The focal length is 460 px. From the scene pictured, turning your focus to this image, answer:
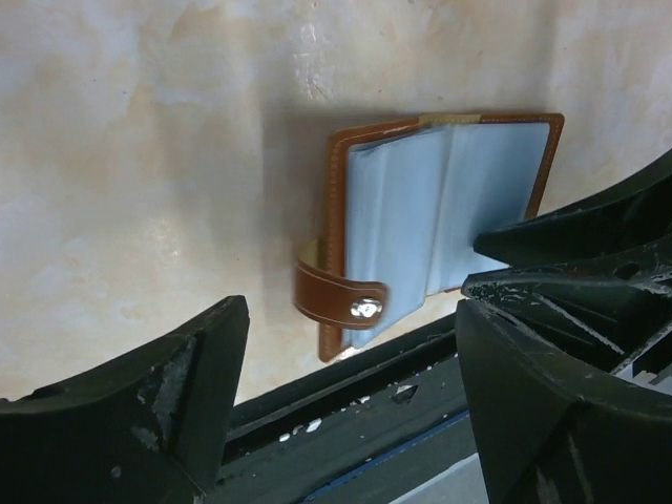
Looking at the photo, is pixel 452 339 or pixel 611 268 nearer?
pixel 611 268

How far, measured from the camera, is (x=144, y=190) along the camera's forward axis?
0.173 metres

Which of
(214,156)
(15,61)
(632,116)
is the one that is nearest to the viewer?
(15,61)

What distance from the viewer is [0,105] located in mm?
143

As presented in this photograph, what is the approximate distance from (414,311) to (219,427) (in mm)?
167

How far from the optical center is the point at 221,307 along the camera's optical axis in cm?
13.2

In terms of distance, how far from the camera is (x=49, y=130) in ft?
0.496

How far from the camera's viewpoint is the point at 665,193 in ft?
0.645

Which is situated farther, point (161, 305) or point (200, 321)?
point (161, 305)

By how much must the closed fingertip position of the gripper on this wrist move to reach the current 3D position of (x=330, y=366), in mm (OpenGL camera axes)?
(-7, -47, -112)

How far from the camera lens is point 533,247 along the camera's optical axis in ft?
0.789

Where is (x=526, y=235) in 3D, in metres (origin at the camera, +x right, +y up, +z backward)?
(0.101, 0.009, -0.238)

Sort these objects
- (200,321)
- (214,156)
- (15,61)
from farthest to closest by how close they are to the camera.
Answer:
(214,156), (15,61), (200,321)

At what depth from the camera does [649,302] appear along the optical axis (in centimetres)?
18.4

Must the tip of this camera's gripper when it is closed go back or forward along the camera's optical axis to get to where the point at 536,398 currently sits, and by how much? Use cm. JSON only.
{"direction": "back", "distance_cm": 6.7}

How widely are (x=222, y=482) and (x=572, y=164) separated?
0.919 feet

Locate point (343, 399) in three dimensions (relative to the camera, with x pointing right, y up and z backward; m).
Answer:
(0.005, -0.090, -0.278)

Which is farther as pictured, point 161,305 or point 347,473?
point 347,473

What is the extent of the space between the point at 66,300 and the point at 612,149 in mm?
313

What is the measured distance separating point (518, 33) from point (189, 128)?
0.161 metres

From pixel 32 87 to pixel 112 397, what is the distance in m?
0.122

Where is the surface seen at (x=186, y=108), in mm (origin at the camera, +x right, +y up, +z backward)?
(-54, 52, -166)

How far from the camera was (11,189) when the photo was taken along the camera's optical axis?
15.4cm

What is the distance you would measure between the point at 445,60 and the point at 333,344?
0.142 meters

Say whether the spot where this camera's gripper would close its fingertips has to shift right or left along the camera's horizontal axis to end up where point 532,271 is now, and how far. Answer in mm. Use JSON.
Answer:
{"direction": "right", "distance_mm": 88}

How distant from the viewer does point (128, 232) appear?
177 mm

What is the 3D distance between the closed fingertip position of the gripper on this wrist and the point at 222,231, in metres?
0.074
